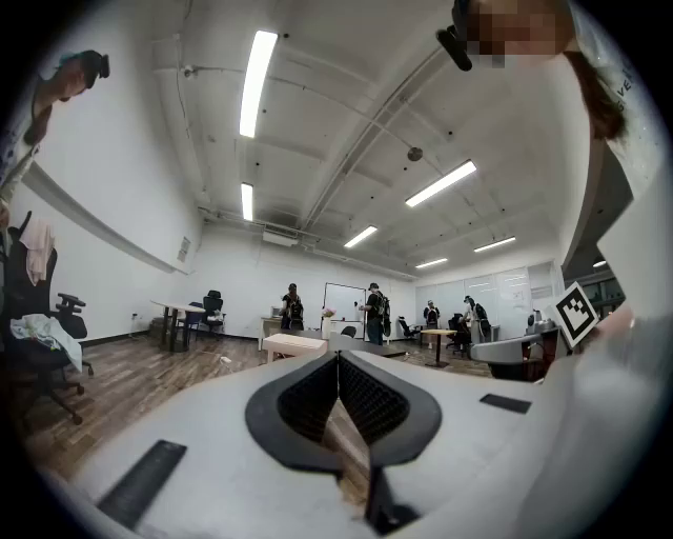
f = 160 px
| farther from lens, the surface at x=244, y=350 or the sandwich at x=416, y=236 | not found |
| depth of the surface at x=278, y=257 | 15.5 feet |
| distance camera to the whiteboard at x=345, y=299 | 13.2 feet |
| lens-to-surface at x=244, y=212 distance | 10.0 feet |
